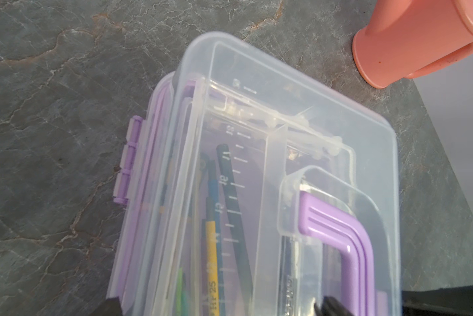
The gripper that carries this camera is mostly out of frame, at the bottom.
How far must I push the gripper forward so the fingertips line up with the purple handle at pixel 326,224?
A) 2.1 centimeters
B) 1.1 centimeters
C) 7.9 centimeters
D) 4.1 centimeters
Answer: A
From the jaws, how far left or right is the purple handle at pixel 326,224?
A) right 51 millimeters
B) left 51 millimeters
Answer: A
